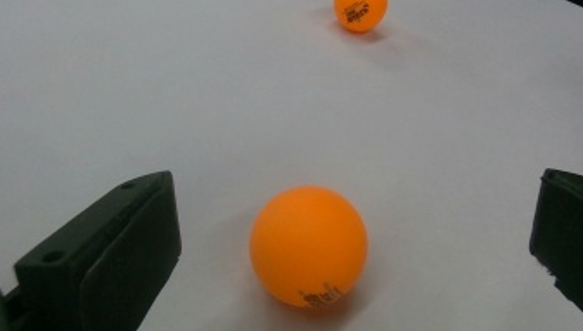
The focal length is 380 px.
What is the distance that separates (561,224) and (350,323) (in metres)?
0.084

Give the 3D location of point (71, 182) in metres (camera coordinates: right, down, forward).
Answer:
(-0.091, 0.007, 0.163)

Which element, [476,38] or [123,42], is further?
[476,38]

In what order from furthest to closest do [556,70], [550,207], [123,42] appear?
[556,70]
[123,42]
[550,207]

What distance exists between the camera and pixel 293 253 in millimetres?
114

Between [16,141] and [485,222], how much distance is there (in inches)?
8.54

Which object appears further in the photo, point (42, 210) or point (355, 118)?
point (355, 118)

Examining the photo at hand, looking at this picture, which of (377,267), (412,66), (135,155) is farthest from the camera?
(412,66)

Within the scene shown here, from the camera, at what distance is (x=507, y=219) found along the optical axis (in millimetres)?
174

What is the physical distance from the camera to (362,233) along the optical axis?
4.82 inches

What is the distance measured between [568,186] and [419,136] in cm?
14.2

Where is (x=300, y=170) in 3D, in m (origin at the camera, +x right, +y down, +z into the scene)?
(0.005, 0.002, 0.181)

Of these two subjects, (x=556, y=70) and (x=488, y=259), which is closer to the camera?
(x=488, y=259)

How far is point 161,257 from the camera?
0.268 ft

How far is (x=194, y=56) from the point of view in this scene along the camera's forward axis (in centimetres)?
23.8

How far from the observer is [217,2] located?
29.1 centimetres

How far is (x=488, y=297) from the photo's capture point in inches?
5.70

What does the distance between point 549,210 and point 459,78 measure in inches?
8.16

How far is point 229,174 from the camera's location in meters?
0.175

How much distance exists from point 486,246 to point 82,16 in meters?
0.277

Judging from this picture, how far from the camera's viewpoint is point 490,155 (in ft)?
0.668

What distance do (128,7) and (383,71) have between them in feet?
0.600

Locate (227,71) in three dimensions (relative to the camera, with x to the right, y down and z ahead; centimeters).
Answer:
(-3.8, -5.7, 23.1)
